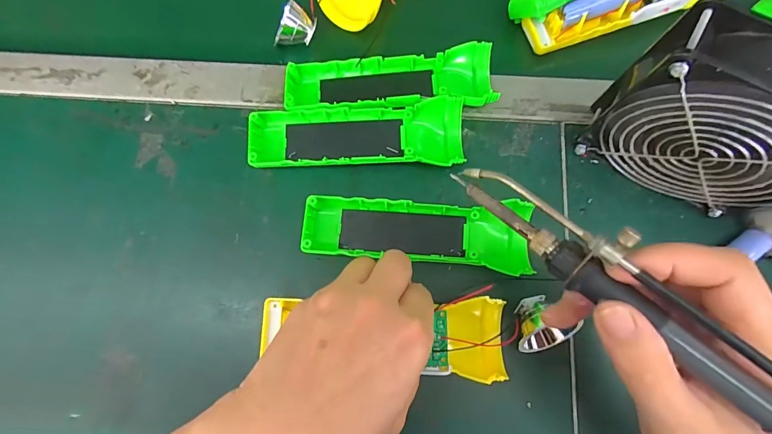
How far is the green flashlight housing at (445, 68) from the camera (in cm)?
29.9
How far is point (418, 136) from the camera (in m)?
0.28
